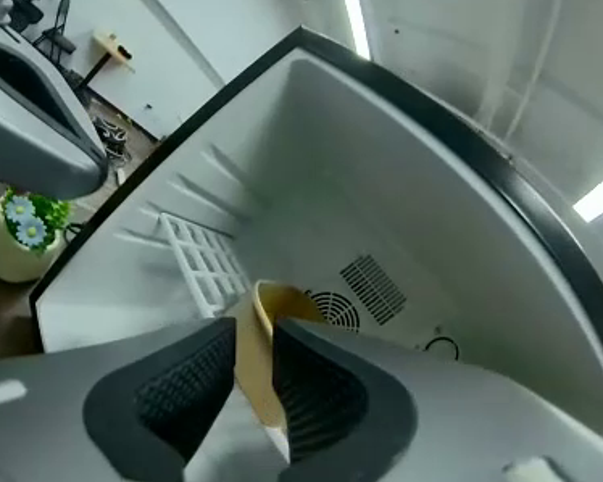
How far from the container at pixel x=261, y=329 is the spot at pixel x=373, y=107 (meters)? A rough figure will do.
0.17 m.
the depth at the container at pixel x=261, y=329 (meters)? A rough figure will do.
0.16 m.
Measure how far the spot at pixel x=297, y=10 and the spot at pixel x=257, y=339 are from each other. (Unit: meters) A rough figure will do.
4.11 m.
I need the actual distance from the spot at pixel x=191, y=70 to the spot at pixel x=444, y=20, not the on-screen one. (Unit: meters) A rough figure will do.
3.08 m.
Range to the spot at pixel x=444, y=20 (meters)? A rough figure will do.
1.72 m.
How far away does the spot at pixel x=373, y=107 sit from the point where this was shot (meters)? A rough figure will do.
0.15 m.
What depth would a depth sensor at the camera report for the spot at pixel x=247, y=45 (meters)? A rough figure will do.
2.67 m.
